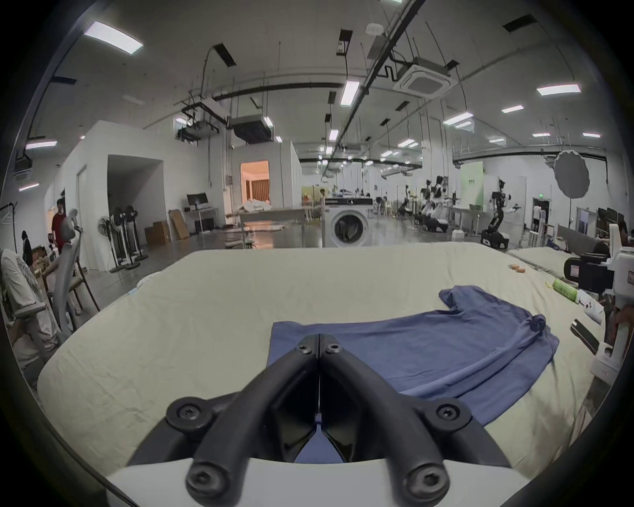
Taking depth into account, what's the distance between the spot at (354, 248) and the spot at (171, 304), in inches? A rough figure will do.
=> 35
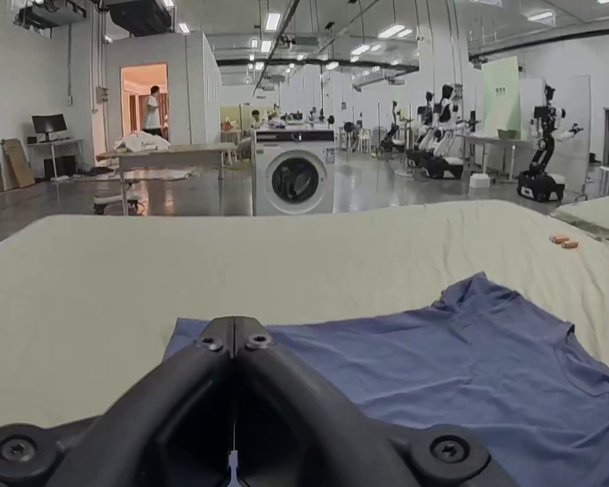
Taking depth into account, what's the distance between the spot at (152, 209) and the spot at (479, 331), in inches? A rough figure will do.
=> 130
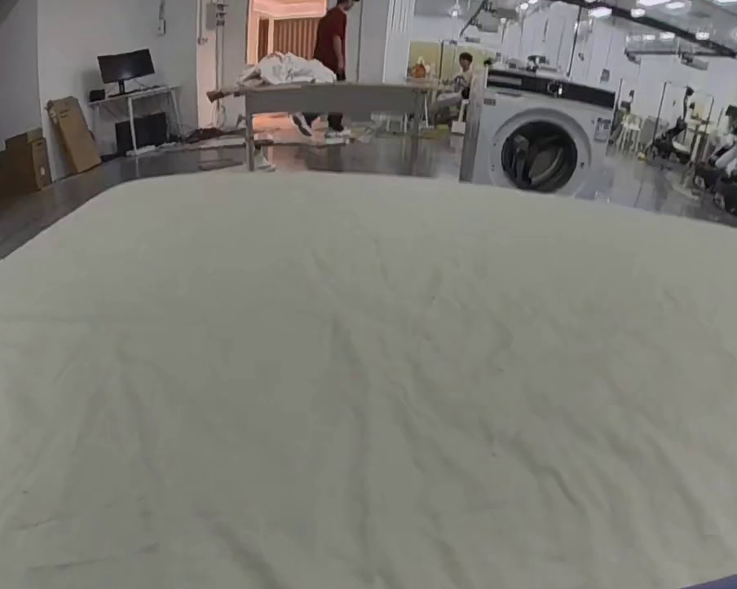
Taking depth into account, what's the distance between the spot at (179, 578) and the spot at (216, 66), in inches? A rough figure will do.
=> 282
